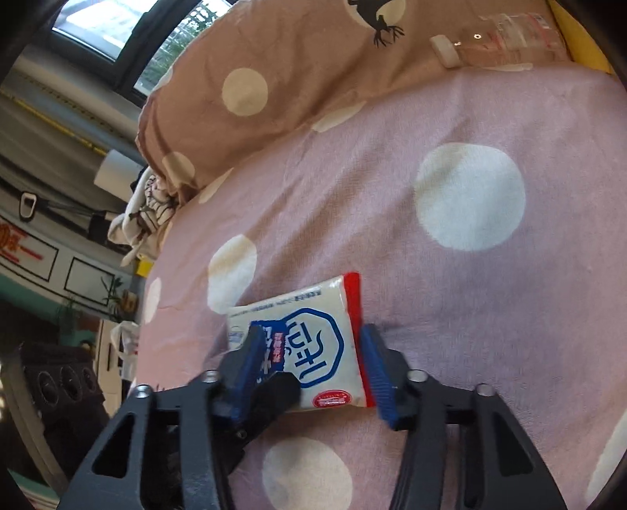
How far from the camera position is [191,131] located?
0.290 m

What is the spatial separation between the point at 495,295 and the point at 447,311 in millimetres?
24

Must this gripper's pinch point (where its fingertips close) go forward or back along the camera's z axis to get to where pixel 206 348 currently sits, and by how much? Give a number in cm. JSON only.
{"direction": "forward", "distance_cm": 5.5}

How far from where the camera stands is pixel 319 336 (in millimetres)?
119

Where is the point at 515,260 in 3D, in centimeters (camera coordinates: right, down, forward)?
(9.2, -0.3, 8.0)

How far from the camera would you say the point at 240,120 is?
0.273m

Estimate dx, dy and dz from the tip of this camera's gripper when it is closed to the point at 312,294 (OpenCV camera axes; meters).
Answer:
(-0.001, -0.022, 0.002)

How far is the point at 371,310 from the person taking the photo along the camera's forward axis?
11.5cm

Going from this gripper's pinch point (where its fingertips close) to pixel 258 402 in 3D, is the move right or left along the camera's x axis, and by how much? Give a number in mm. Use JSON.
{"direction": "left", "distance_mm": 25}

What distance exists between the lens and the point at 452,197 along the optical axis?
108 millimetres

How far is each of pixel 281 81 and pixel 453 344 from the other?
0.997ft

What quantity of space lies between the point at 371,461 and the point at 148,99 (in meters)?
0.503

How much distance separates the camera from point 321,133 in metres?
0.200

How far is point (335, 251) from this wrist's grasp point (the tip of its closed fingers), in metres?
0.049

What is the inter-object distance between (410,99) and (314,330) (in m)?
0.191

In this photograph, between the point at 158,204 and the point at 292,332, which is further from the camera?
the point at 158,204

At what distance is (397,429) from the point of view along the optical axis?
0.064 meters

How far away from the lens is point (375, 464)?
85 millimetres

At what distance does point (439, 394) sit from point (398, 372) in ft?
0.061

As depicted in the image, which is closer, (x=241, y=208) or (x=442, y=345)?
(x=442, y=345)

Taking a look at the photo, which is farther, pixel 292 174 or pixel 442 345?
pixel 292 174

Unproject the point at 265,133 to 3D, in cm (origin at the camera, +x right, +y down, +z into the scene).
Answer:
(-6.2, -18.0, 28.5)

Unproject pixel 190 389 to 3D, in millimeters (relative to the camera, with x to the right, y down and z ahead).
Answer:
(-43, 43, 70)

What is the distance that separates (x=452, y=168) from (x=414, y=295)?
0.076m

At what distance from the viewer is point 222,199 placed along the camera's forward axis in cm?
26.8

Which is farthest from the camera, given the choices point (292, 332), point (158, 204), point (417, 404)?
point (158, 204)

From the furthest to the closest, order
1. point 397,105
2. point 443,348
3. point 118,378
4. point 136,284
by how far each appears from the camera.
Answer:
point 136,284, point 118,378, point 397,105, point 443,348
